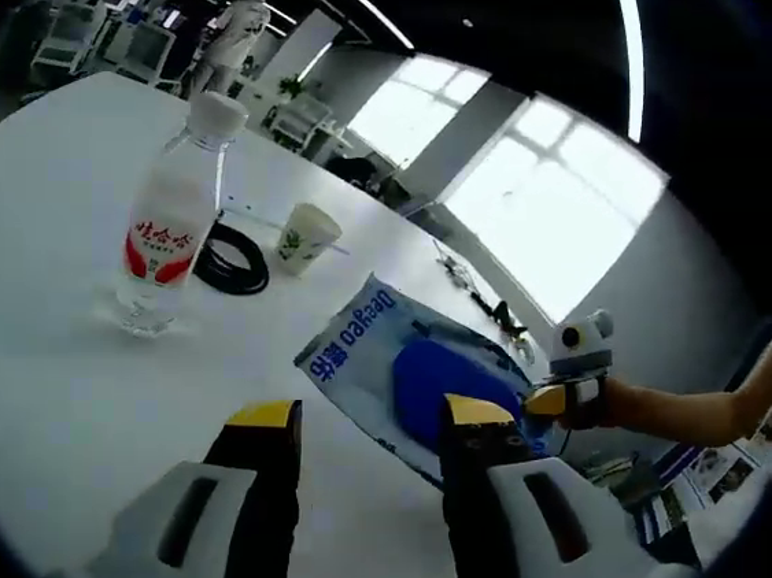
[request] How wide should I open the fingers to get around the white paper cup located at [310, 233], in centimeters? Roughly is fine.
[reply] roughly 6 cm
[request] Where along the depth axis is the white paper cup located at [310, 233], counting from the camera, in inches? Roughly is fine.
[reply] That's 14 in.
